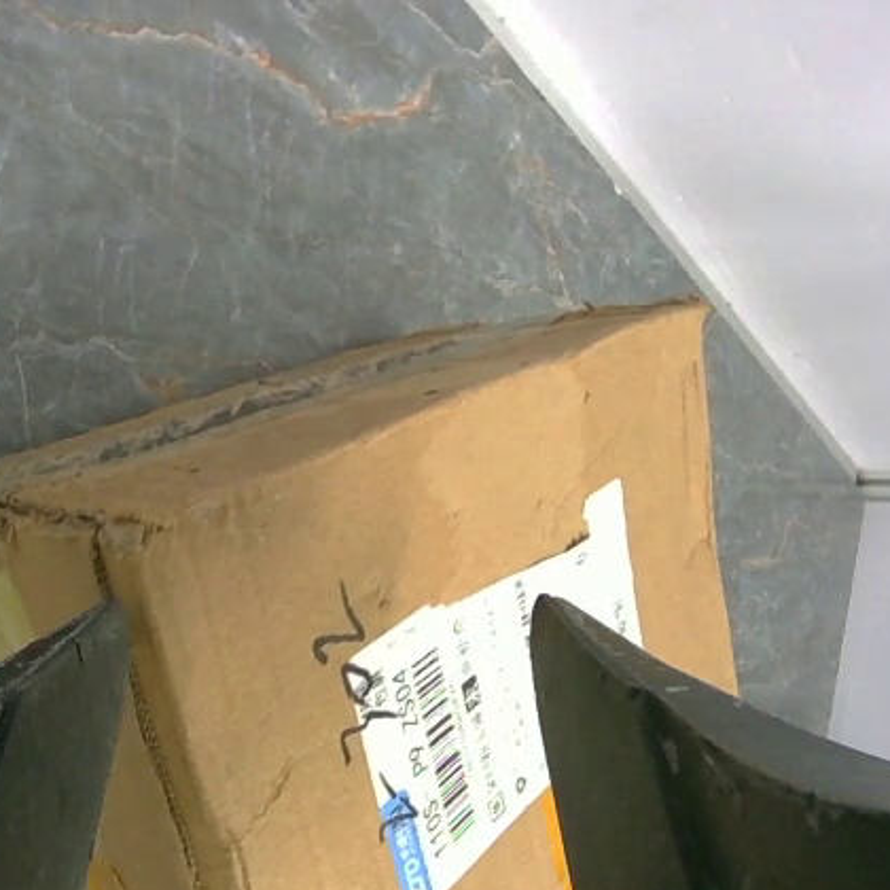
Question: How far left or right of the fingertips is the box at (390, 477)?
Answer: Right by 1.4 cm

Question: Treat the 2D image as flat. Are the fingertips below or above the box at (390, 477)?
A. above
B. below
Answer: B.

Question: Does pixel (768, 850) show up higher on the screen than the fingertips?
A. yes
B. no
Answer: B.

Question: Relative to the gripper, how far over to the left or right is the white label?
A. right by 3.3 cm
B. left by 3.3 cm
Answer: A.

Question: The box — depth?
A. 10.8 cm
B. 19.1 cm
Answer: B.

